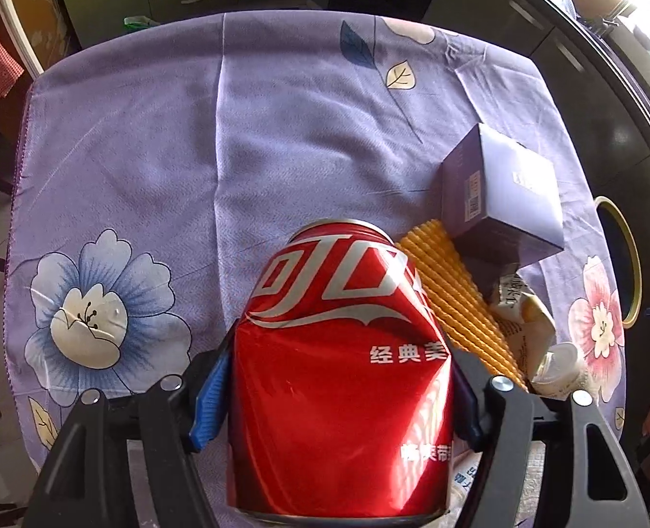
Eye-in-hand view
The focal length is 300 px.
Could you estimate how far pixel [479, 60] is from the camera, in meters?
The camera is 0.250 m from pixel [479, 60].
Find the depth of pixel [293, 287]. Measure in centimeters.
It's about 10.0 cm away.
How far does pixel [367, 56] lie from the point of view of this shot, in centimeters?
Its depth is about 23.2 cm.
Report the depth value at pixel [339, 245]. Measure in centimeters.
About 10.1 cm.
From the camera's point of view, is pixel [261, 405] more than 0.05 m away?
yes
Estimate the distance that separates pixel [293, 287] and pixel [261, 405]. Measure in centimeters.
Roughly 4.1 cm.
